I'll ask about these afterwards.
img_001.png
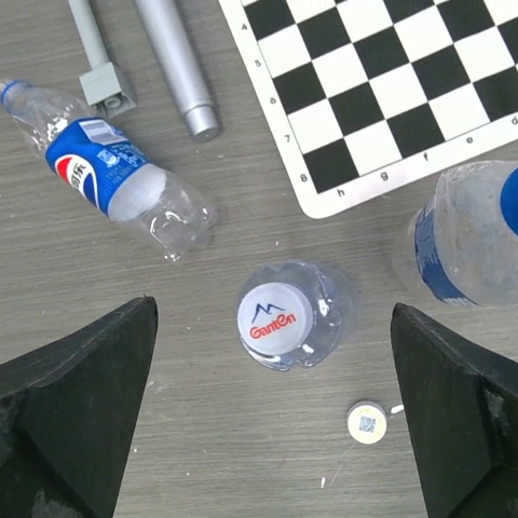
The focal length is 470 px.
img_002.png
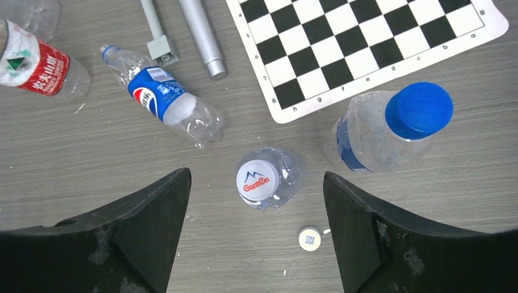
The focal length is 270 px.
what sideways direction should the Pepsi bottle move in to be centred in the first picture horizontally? Right.
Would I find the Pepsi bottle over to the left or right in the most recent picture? Left.
